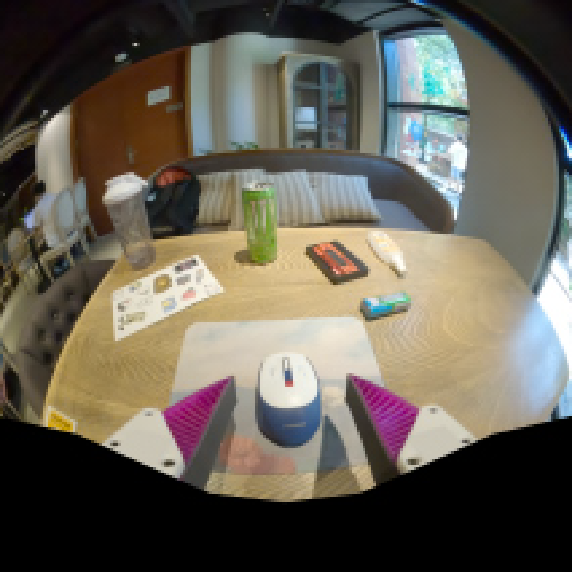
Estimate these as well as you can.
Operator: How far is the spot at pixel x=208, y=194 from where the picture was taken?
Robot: 48.8 inches
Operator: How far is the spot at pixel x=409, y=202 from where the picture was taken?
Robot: 48.7 inches
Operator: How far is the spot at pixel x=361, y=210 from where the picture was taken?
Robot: 43.8 inches
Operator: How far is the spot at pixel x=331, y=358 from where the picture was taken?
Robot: 11.4 inches
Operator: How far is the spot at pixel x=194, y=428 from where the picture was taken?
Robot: 3.4 inches
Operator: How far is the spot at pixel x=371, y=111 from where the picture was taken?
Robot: 70.4 inches
